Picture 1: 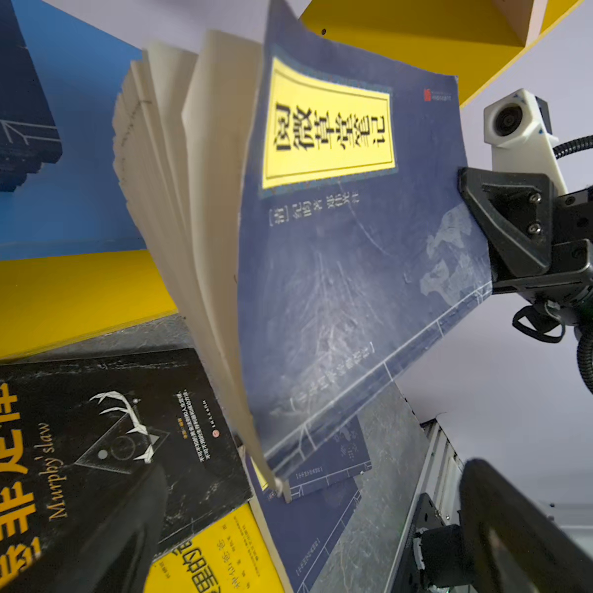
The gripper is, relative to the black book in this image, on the right.
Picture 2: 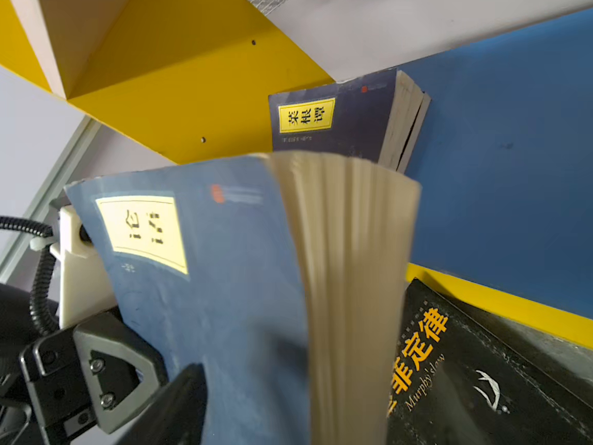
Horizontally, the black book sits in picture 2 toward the right.
